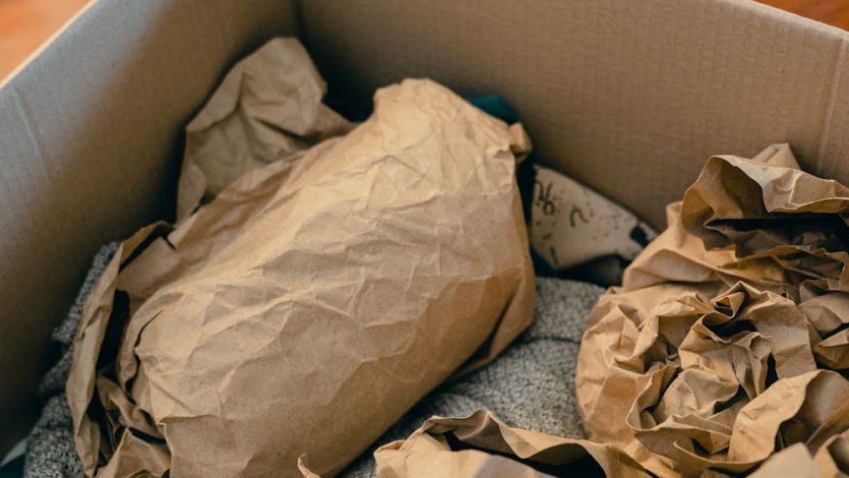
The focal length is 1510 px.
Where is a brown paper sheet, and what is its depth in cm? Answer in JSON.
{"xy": [763, 324], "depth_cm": 79.5}
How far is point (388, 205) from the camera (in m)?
0.858
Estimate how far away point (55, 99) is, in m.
0.884
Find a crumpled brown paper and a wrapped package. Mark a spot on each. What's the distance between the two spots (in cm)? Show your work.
Crumpled brown paper: pixel (495, 453), depth ≈ 76.6 cm
Wrapped package: pixel (307, 294), depth ≈ 82.7 cm
Gap in the image plane ≈ 12.7 cm
Depth gap = 82.7 - 76.6 = 6.1 cm
Total distance = √(gap in the image plane² + depth gap²) = √(12.7² + 6.1²) = 14.1 cm
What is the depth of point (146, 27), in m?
0.937
